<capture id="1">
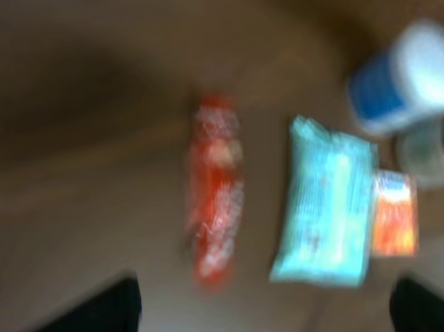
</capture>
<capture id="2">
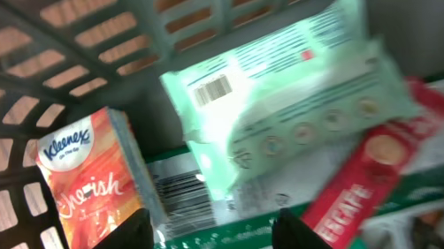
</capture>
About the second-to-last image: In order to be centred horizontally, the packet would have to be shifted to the left.
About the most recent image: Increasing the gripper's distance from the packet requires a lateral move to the right.
